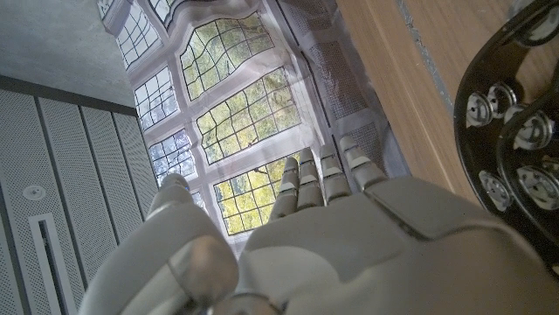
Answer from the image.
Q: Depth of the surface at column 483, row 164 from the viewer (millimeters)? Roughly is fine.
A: Along the camera's viewing axis, the surface at column 483, row 164 is 213 mm out.
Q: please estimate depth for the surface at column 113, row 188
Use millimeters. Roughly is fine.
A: Relative to the camera, the surface at column 113, row 188 sits at a depth of 1316 mm.
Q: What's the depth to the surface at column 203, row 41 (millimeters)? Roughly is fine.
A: From the lens, the surface at column 203, row 41 is about 620 mm away.
